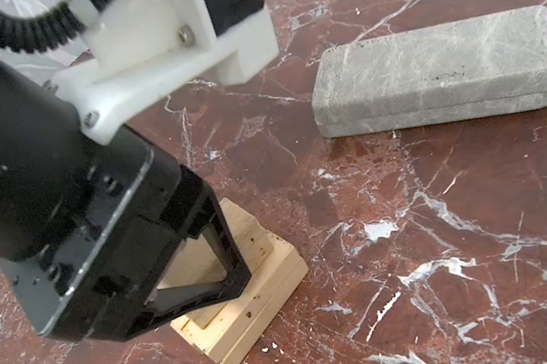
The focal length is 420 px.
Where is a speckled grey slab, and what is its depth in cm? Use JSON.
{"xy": [453, 71], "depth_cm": 27.2}
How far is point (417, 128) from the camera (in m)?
0.303
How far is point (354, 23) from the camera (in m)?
0.408
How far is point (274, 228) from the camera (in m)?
0.296
